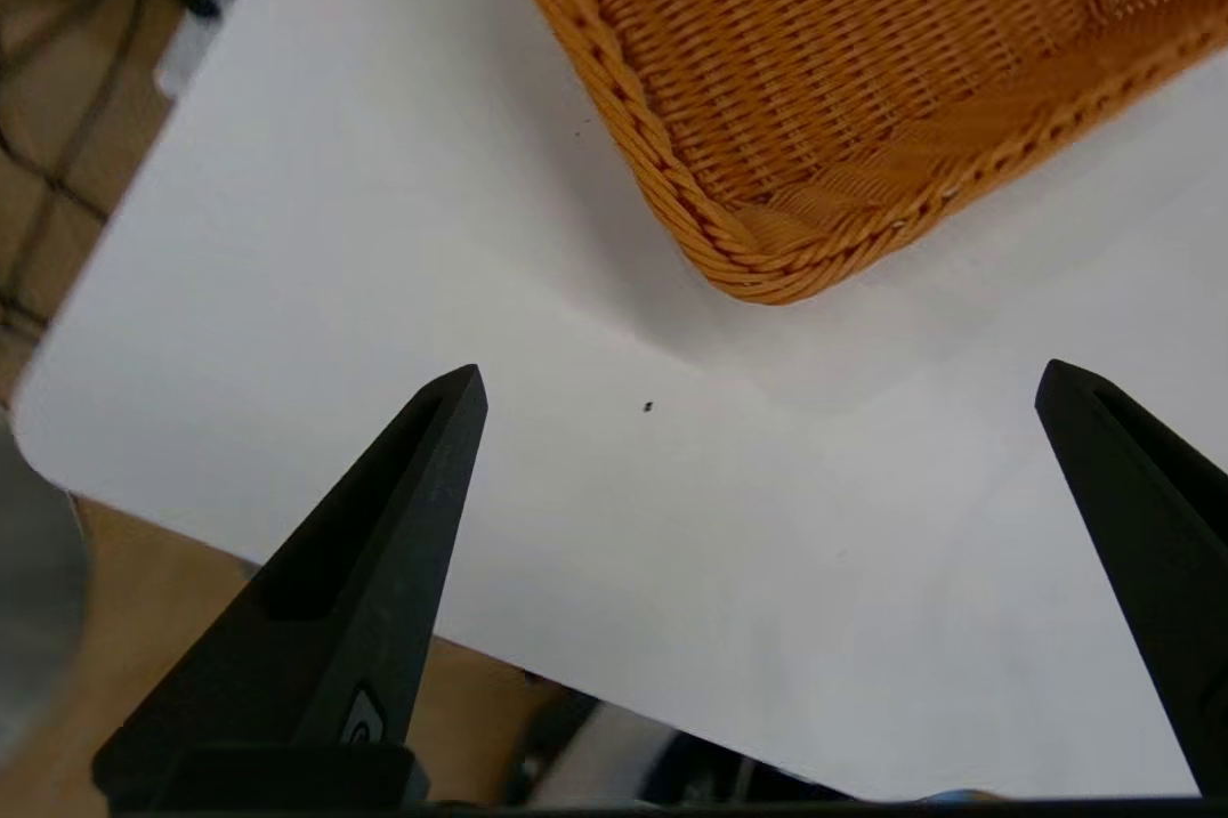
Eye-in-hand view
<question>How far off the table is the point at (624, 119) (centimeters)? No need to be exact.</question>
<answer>9</answer>
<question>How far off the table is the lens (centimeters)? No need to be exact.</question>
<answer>32</answer>
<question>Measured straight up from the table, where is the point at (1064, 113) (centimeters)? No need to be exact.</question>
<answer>9</answer>
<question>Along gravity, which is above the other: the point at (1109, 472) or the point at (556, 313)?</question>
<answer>point at (1109, 472)</answer>
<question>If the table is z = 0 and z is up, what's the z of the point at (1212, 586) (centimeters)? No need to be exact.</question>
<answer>26</answer>
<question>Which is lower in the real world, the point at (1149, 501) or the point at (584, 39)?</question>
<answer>point at (584, 39)</answer>
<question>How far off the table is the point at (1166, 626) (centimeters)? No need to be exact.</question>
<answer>25</answer>
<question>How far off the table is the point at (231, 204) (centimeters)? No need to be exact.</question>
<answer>0</answer>
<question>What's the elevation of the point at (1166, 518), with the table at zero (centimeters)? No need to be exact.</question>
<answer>25</answer>
